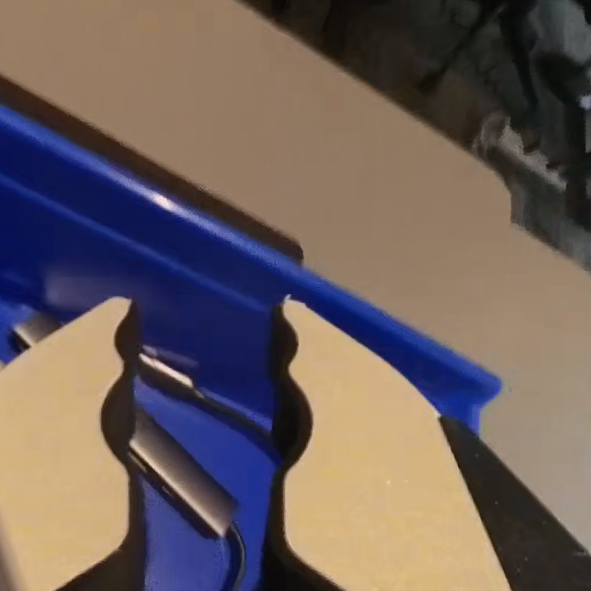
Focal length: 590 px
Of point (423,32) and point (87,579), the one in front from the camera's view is point (87,579).
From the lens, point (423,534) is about 7.3 centimetres away.
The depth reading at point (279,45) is 42.0 centimetres.
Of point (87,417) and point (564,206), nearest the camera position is point (87,417).
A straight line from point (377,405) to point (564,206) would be 221.4 centimetres long.
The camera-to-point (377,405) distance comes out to 9.5 centimetres.
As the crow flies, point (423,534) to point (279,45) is 40.0 centimetres.
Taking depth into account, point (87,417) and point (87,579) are 2.8 centimetres apart.
